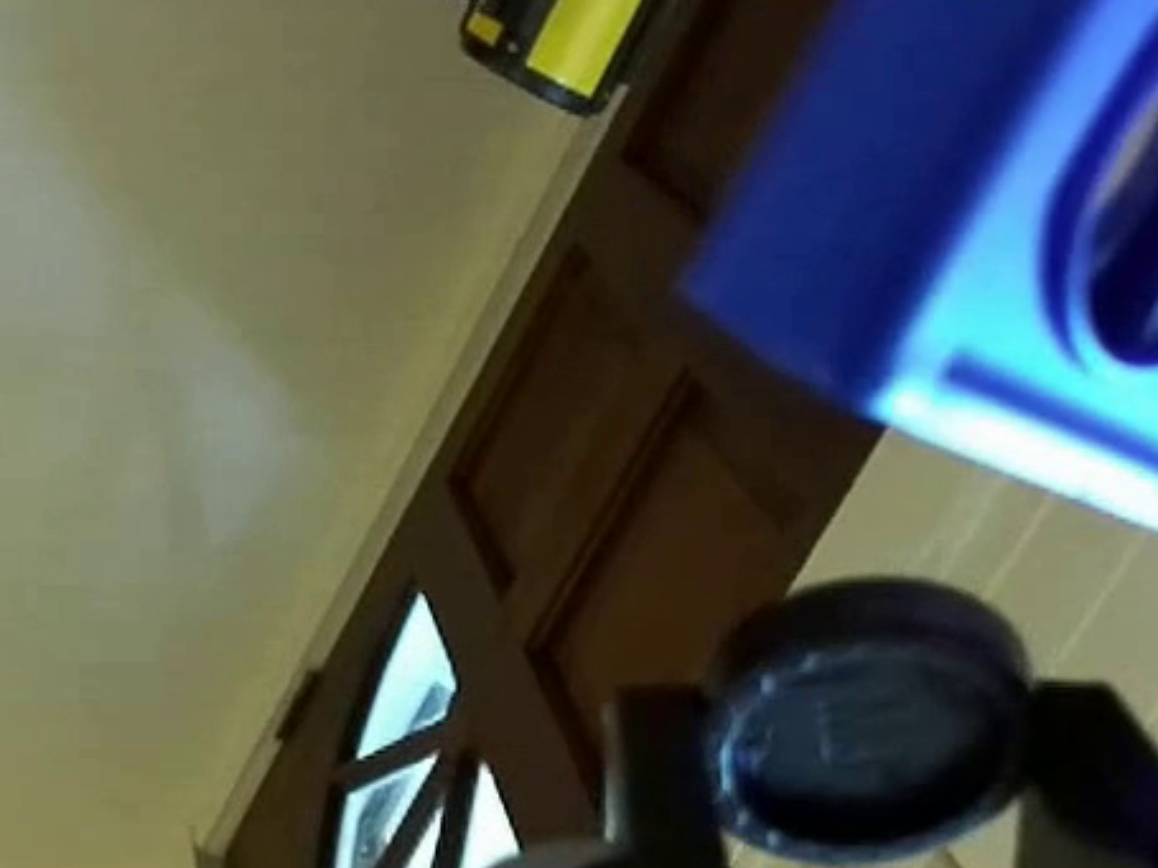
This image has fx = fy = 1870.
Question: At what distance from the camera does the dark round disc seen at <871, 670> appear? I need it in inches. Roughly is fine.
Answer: about 6 in

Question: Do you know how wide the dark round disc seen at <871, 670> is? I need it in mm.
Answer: about 28 mm

